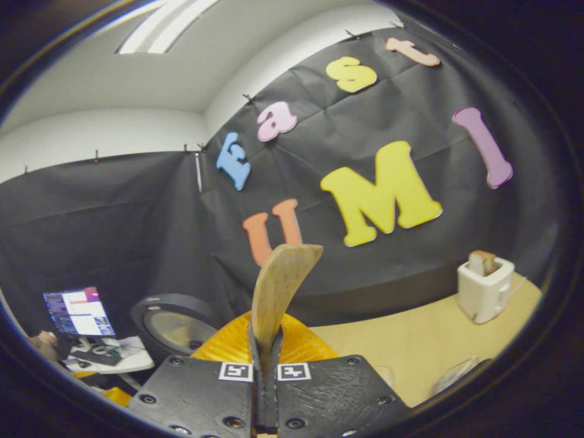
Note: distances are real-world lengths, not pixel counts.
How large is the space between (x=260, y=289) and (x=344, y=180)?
64.5cm

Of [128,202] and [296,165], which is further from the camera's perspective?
[128,202]

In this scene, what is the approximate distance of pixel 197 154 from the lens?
1246mm

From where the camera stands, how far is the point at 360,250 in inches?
25.81

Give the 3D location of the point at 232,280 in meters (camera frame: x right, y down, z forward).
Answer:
(-0.321, 0.376, 1.007)

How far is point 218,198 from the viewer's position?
3.576 feet

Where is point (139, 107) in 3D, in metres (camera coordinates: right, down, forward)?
(-1.546, -1.466, 1.352)

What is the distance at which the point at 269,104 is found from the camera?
2.907 feet

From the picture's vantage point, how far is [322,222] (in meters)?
0.742

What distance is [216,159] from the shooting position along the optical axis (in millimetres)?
1122

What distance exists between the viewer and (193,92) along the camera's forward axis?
1547 millimetres

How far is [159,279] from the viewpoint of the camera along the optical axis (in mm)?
871

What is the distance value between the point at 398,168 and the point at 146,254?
1.263 meters

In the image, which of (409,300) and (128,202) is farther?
(128,202)

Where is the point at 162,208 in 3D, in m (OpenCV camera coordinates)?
(-0.759, -0.087, 1.011)

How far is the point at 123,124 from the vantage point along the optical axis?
121.0 centimetres

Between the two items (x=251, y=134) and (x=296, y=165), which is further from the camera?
(x=251, y=134)

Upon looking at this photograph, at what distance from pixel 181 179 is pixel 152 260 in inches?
23.82

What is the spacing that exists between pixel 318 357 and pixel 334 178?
0.684 meters

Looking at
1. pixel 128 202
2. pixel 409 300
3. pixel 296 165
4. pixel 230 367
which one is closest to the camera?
pixel 230 367

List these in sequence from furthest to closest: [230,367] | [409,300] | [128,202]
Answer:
[128,202] > [409,300] > [230,367]

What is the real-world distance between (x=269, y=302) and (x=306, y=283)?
2.358 ft

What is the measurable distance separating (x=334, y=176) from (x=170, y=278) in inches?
39.06
